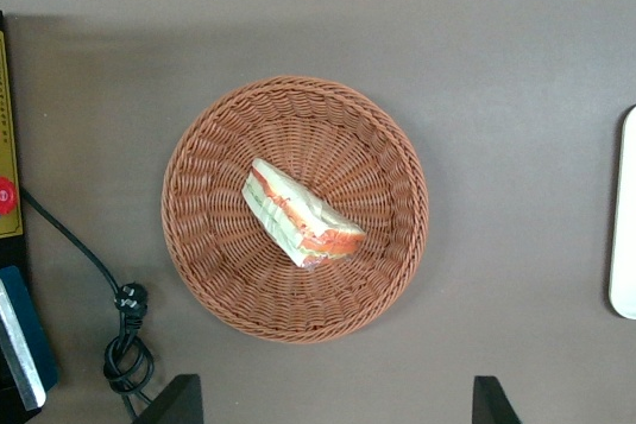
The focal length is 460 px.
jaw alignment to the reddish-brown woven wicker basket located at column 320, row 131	5 cm to the left, then 11 cm up
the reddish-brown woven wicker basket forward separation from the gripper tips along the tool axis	39 cm
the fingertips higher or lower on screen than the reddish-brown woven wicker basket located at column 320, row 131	lower
